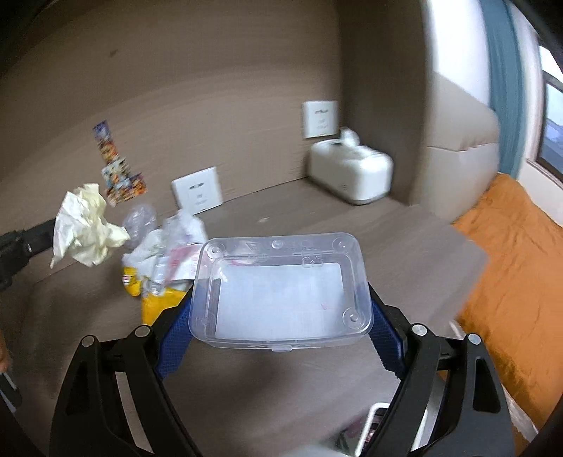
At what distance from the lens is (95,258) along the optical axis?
14.1 cm

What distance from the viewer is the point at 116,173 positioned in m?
0.298

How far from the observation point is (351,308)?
8.6cm

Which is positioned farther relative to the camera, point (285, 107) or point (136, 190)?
point (285, 107)

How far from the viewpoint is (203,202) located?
41.3 centimetres

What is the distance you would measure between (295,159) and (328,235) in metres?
0.400

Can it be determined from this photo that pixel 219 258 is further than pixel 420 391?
Yes

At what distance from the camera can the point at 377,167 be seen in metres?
0.361

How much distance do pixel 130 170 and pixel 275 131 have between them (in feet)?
0.970

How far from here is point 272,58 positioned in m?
0.315

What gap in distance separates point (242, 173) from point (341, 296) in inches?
15.18

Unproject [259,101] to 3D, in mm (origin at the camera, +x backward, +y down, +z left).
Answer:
(-360, -247, 41)

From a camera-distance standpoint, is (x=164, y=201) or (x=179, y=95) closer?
(x=179, y=95)

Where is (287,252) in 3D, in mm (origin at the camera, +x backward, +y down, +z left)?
(-105, 11, -3)

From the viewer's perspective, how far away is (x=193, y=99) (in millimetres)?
302

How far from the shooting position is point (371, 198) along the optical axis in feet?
1.294

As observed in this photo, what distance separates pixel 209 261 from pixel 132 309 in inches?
9.54
